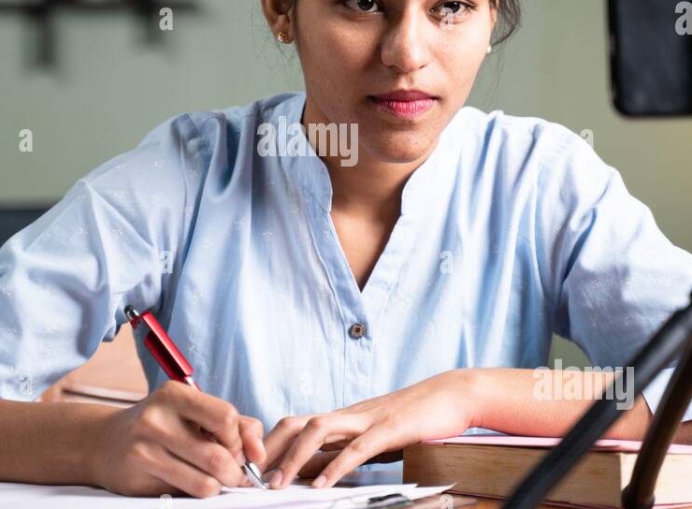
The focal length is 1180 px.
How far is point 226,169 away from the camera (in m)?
1.34

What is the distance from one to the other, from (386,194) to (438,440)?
0.42m

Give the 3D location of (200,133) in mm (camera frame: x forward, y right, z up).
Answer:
(1354, -168, 140)

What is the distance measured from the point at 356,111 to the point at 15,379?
1.41ft

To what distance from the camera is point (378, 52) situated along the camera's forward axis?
115 cm

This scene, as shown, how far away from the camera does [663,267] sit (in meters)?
1.23

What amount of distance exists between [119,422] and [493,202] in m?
0.63

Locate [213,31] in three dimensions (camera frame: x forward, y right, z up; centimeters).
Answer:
(299, -34, 57)

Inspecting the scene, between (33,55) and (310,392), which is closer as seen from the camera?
(310,392)

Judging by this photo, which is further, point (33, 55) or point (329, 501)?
point (33, 55)

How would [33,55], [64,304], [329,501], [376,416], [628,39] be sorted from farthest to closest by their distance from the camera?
[33,55] > [64,304] > [376,416] > [329,501] > [628,39]

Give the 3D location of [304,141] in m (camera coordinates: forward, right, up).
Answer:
(1.33, -0.05, 0.13)

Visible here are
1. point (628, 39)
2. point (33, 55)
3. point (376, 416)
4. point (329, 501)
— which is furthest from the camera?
point (33, 55)

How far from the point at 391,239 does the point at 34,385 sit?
0.41 metres

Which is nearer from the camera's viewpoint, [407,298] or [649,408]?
[649,408]

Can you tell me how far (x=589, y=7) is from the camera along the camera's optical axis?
3017 mm

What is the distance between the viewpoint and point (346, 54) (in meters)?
1.16

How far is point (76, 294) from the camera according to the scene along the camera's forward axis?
1211mm

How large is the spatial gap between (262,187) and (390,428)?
0.44 m

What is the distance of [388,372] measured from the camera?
128 cm

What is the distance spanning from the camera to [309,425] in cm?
91

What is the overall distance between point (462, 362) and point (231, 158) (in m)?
0.35

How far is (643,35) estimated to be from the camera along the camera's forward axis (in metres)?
0.61
